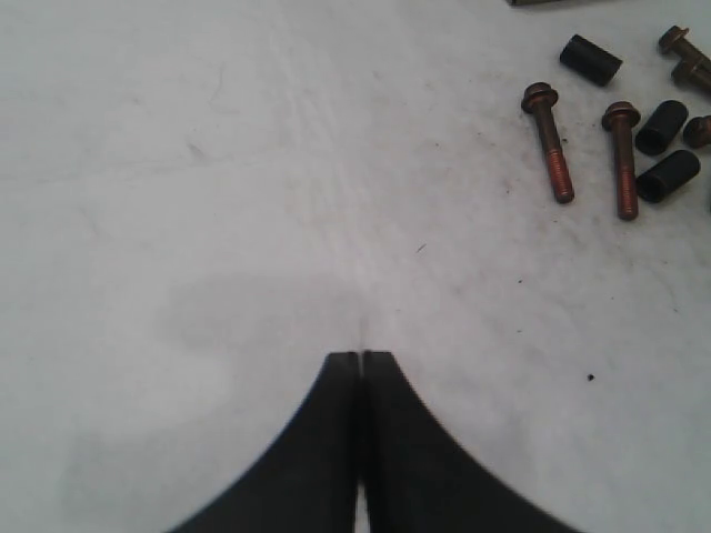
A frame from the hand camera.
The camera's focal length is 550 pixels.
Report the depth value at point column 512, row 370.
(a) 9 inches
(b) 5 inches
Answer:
a
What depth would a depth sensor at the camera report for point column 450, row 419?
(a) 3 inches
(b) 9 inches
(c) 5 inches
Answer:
b
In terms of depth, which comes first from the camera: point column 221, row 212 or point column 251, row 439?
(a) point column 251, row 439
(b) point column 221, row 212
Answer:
a
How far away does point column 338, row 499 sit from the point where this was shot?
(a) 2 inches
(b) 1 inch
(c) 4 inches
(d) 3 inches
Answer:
d
